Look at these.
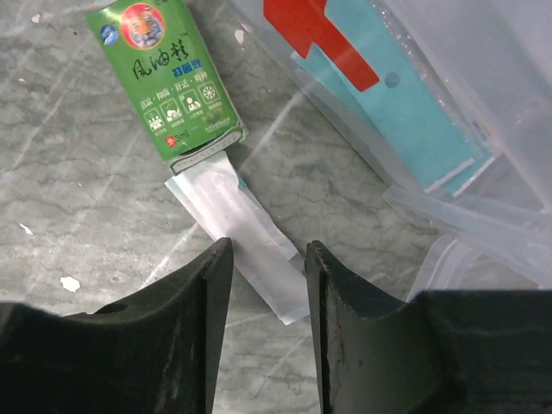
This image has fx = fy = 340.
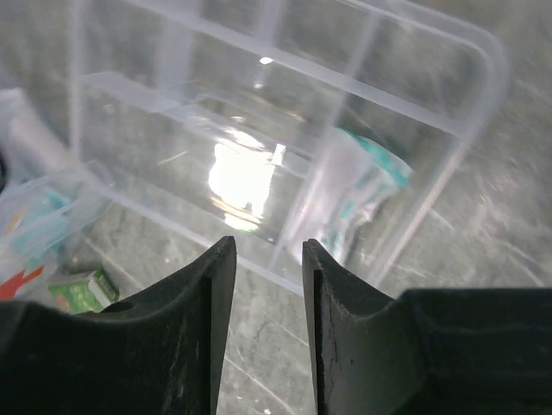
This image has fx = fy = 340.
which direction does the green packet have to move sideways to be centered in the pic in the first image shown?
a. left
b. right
b.
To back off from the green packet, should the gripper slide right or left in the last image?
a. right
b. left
a.
